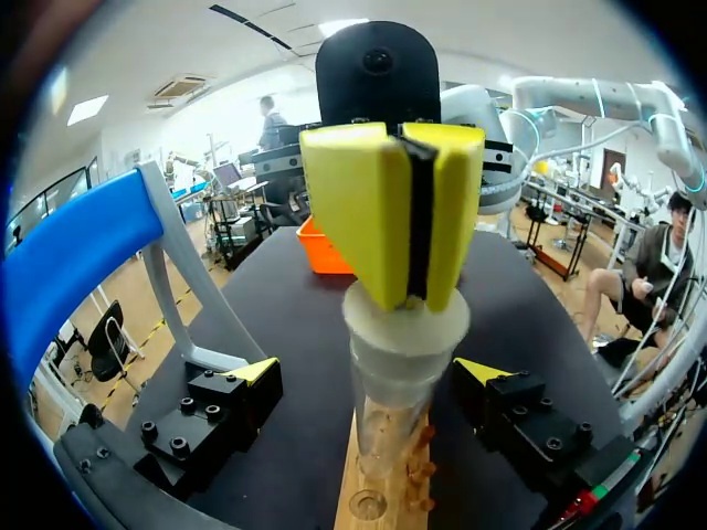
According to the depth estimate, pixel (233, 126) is 4053 millimeters from the camera.
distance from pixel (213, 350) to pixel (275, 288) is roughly 171 millimeters
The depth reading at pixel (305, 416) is 219 millimeters.
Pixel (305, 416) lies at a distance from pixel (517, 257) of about 566 millimeters.
